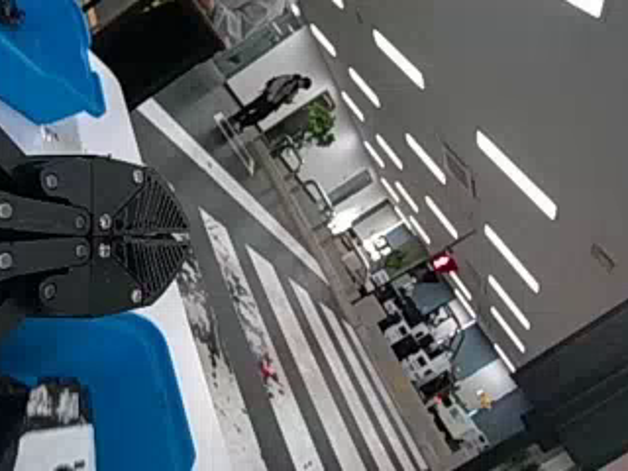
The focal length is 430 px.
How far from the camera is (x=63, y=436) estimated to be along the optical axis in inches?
10.27

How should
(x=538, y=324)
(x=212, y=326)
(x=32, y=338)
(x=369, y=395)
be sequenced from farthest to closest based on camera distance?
1. (x=538, y=324)
2. (x=369, y=395)
3. (x=212, y=326)
4. (x=32, y=338)

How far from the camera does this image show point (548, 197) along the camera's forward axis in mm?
4069

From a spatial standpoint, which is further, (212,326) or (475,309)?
(475,309)

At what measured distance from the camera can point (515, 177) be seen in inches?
174.33

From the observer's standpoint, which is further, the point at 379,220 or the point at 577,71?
the point at 379,220

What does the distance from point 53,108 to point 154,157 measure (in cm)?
288.8

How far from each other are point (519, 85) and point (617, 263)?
5.805 ft

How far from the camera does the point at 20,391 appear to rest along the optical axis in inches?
9.77

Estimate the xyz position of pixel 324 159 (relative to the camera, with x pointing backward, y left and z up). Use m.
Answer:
(-7.795, -0.201, 1.383)

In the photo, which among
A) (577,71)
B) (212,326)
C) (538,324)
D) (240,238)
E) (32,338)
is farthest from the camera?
(538,324)

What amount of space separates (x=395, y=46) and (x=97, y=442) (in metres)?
5.901

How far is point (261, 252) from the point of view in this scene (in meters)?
4.447

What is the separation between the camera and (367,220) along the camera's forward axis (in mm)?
7733

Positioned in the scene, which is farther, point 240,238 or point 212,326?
point 240,238

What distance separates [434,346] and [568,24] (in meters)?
7.616

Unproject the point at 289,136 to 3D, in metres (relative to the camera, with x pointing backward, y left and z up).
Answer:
(-7.709, 0.439, 1.793)

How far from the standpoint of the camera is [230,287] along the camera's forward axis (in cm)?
304.9

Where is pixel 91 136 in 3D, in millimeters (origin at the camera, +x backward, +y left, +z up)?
(-646, 336, 150)

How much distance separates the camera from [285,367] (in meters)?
3.060

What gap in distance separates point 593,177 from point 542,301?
3.355m

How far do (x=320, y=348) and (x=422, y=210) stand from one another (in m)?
4.209

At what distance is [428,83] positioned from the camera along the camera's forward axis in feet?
17.023
